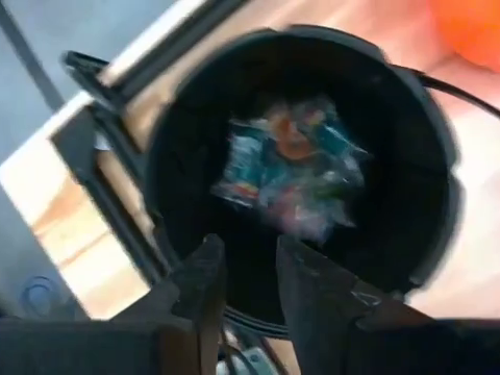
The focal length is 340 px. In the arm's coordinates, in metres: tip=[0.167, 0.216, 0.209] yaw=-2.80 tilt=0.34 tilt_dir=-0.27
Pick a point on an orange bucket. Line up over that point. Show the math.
Orange bucket: at (494, 30)
Spot straight below the gripper: (296, 178)
Offset right in the image ≈ 0.108 m
Offset up in the image ≈ 0.091 m
Image right, in the arm's axes = (cos(yaw), sin(yaw)) = (cos(-2.80), sin(-2.80)) = (-0.942, -0.335)
Image up, in the arm's axes = (-sin(yaw), cos(yaw)) = (0.335, -0.942)
Move = offset right * image right + offset up * image up = 0.108 * (-0.942, -0.335) + 0.091 * (0.335, -0.942) = (-0.071, -0.122) m
New position = tip + move = (0.167, 0.216) + (-0.071, -0.122) = (0.096, 0.094) m
Distance to move = sqrt((-0.071)^2 + (-0.122)^2) = 0.141 m
Lined up before moving (within 0.02 m)? 0.141 >= 0.02, so no
